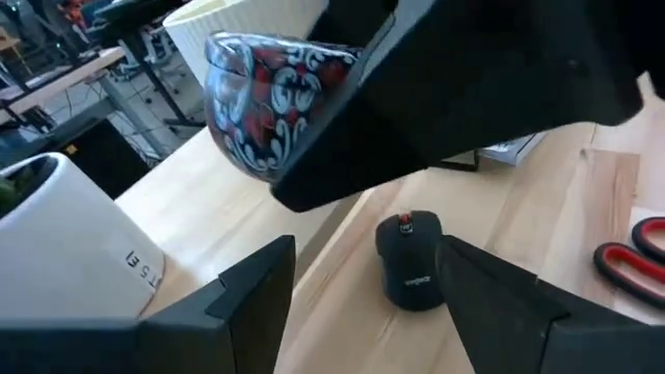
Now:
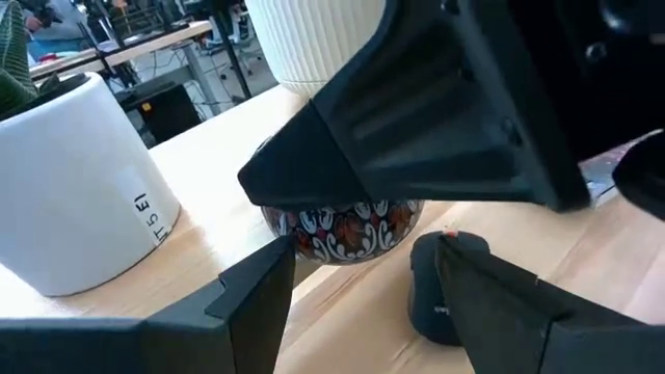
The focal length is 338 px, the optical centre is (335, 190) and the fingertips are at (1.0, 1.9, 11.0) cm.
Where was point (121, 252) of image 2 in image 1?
[121, 305]
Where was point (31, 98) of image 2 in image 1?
[14, 193]
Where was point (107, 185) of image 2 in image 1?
[100, 253]
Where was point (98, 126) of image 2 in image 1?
[80, 203]
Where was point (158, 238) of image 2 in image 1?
[153, 286]
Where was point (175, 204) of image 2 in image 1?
[159, 252]
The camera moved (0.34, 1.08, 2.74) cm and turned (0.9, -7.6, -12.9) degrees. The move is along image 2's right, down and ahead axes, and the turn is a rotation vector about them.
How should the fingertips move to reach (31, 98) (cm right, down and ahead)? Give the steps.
In image 1: (14, 193)
Lens distortion: small
Corrected for the turn = (14, 193) rotated by (-0.9, 7.6, 12.9) degrees = (96, 138)
Disparity in x = 96 - 31 = 65 px
Pixels from centre = 96 - 335 = -239 px
Depth = (focal length × move right - pixels from centre × move ahead) / disparity = (338 × 0.34 - (-239) × 2.74) / 65 = (114.92 - (-654.86)) / 65 = 769.78 / 65 = 11.8 cm
Right of the camera ≈ -10.8 cm
Down from the camera ≈ -3.3 cm
From the fingertips = (right, down, depth) - fingertips = (-10.8, -3.3, 11.8) - (1.0, 1.9, 11.0) = (-11.8, -5.2, 0.8) cm
Between the fingers? no
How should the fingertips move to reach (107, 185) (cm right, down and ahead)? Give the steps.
In image 1: (100, 253)
Lens distortion: small
Corrected for the turn = (100, 253) rotated by (-0.9, 7.6, 12.9) degrees = (153, 208)
Disparity in x = 153 - 107 = 46 px
Pixels from centre = 153 - 335 = -182 px
Depth = (focal length × move right - pixels from centre × move ahead) / disparity = (338 × 0.34 - (-182) × 2.74) / 46 = (114.92 - (-498.68)) / 46 = 613.6 / 46 = 13.3 cm
Right of the camera = (x - centre x) × depth / focal length = (107 - 335) × 13.3 / 338 = -9.0 cm
Down from the camera = (y - centre y) × depth / focal length = (185 - 190) × 13.3 / 338 = -0.2 cm
From the fingertips = (right, down, depth) - fingertips = (-9.0, -0.2, 13.3) - (1.0, 1.9, 11.0) = (-10.0, -2.1, 2.3) cm
Between the fingers? no
